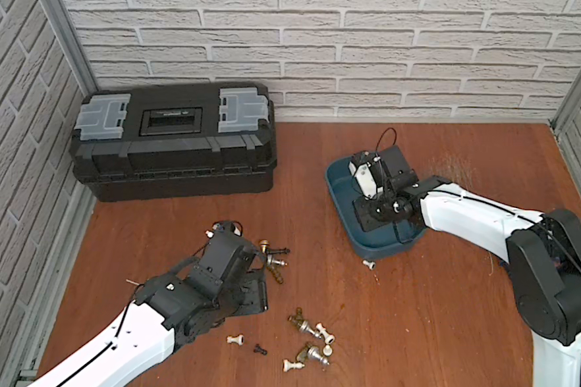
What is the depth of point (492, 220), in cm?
59.9
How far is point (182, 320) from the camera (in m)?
0.544
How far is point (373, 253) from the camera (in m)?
0.956
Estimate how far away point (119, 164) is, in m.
0.944
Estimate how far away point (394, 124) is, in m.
1.241
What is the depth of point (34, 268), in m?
0.967
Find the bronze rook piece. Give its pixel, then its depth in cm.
(301, 356), 85.0 cm
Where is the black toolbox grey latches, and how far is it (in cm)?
(194, 137), 95.5 cm
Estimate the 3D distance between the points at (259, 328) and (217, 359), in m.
0.093
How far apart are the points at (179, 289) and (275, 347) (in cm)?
35.5
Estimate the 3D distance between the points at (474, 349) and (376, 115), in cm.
62.3
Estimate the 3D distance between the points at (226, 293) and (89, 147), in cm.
47.5
